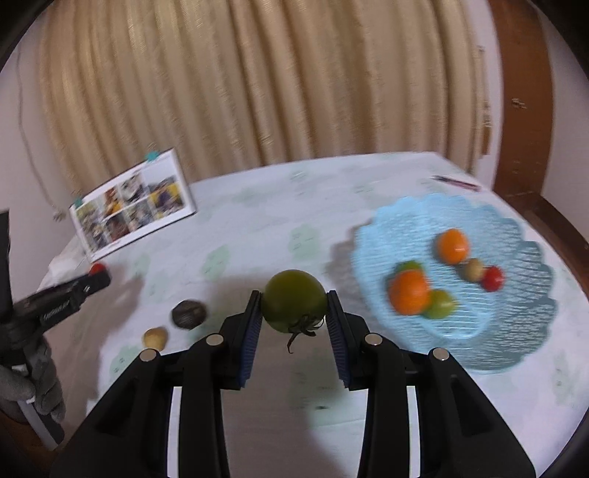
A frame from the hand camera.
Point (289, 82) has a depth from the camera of 59.6 cm.
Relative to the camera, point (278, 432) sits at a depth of 12.2 cm.
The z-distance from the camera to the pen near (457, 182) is 35.0 cm.
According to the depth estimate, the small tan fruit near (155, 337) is 18.4 cm from the camera.
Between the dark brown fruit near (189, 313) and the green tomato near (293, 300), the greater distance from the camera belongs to the dark brown fruit.
